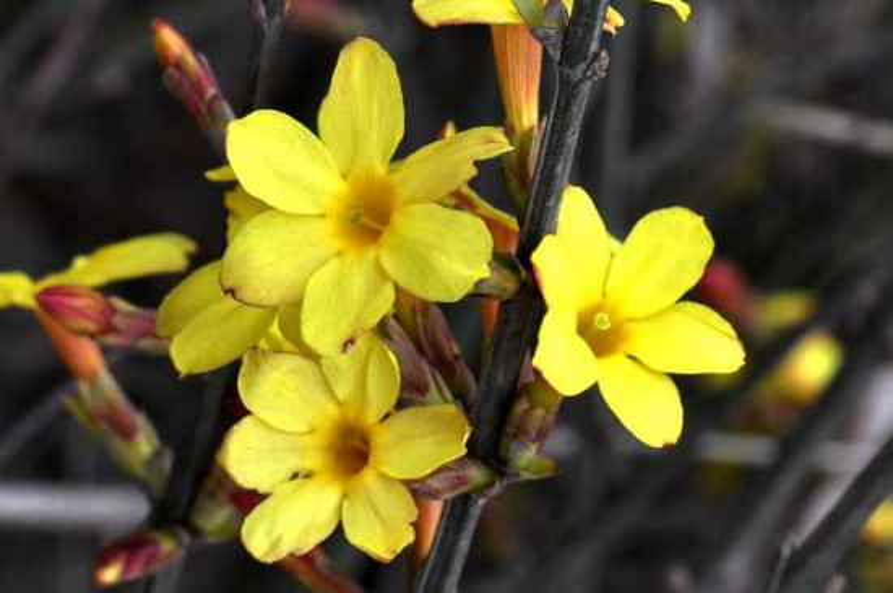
Along the viewing direction, how far away is the pointed bud tip at [77, 309]? Use a full sentence.
The z-distance from the camera to the pointed bud tip at [77, 309] is 162 mm.
Along the viewing direction, how far away is the flower center at [362, 210]? Use a full sentence.
The z-distance from the camera to the flower center at [362, 210] is 145 mm.
Along the viewing direction, how far away is point [353, 273]? Use a full sentence.
The z-distance from the camera to point [353, 273] is 138 mm.
Along the viewing direction, how far away is the flower bud at [103, 317]? Use a full sentence.
The z-distance from the camera to the flower bud at [103, 317] is 163 mm.
Along the viewing direction, how far away is the yellow petal at [125, 260]? Use a full sentence.
The z-distance from the camera to the yellow petal at [125, 260] is 165 mm.
Along the viewing direction, how far away is point [447, 168]? Use a full sentence.
The z-distance from the camera to point [447, 168] is 137 mm.
Judging from the image, how far is point [349, 398] from the flower center at [362, 210]? Use a full sentence.
The 3D distance between point [349, 398] and the flower center at [362, 210] comes to 14 mm.
i need the depth for point [349, 398]
Use a full sentence.
From the viewpoint of this photo, point [349, 398] is 144 mm away.
